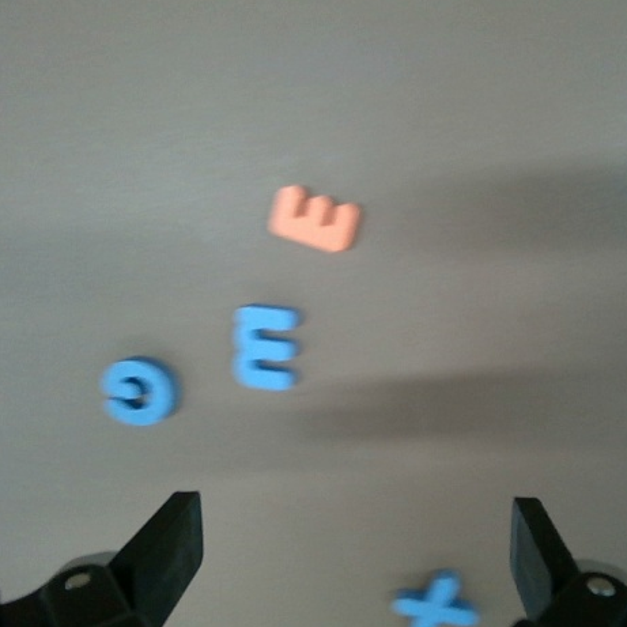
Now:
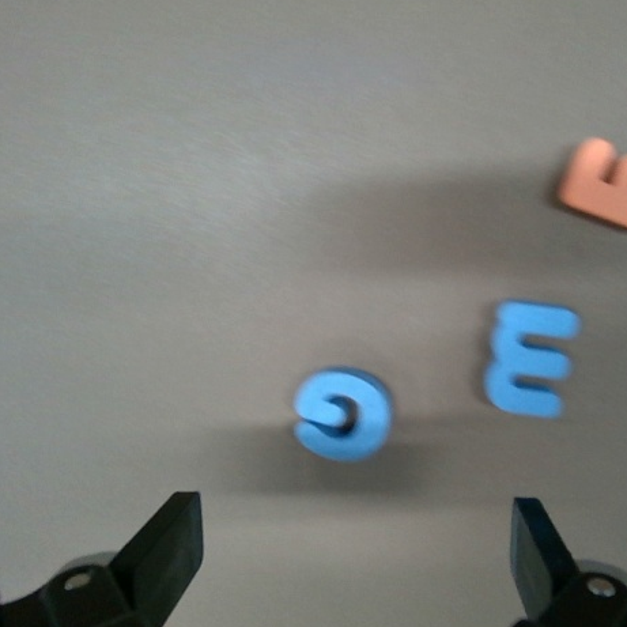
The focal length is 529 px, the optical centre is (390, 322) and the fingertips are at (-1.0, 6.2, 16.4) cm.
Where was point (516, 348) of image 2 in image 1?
[252, 341]
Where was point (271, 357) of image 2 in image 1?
[83, 351]
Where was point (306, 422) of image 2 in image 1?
[110, 398]
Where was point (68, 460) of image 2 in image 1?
out of view
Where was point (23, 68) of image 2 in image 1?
out of view
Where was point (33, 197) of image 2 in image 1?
out of view
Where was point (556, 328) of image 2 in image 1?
[281, 323]
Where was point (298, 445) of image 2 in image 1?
[105, 416]
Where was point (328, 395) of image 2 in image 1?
[125, 377]
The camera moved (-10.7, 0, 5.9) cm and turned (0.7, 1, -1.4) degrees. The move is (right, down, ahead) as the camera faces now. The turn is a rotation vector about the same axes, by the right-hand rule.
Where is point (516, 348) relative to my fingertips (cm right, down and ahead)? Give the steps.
In image 1: (252, 341)
Lens distortion: small
Corrected for the turn = (252, 341) rotated by (-0.7, -1, 1.4) degrees = (242, 344)
Disparity in x = 242 - 516 = -274 px
Pixels from centre = 242 - 390 = -148 px
Depth = (focal length * move right - pixels from centre * move ahead) / disparity = (529 * (-10.7) - (-148) * 5.9) / (-274) = (-5660.3 - (-873.2)) / (-274) = -4787.1 / (-274) = 17.5 cm
Right of the camera = (x - centre x) * depth / focal length = (516 - 390) * 17.5 / 529 = 4.2 cm
Down from the camera = (y - centre y) * depth / focal length = (348 - 322) * 17.5 / 529 = 0.9 cm
From the fingertips = (right, down, depth) - fingertips = (4.2, 0.9, 17.5) - (-1.0, 6.2, 16.4) = (5.2, -5.3, 1.1) cm
Between the fingers? no
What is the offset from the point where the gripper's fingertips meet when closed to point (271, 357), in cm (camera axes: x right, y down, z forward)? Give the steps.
In image 1: (83, 351)
Lens distortion: small
Corrected for the turn = (83, 351) rotated by (-0.7, -1, 1.4) degrees = (70, 350)
Disparity in x = 70 - 271 = -201 px
Pixels from centre = 70 - 390 = -320 px
Depth = (focal length * move right - pixels from centre * move ahead) / disparity = (529 * (-10.7) - (-320) * 5.9) / (-201) = (-5660.3 - (-1888)) / (-201) = -3772.3 / (-201) = 18.8 cm
Right of the camera = (x - centre x) * depth / focal length = (271 - 390) * 18.8 / 529 = -4.2 cm
Down from the camera = (y - centre y) * depth / focal length = (357 - 322) * 18.8 / 529 = 1.2 cm
From the fingertips = (right, down, depth) - fingertips = (-4.2, 1.2, 18.8) - (-1.0, 6.2, 16.4) = (-3.2, -5.0, 2.4) cm
Between the fingers? no
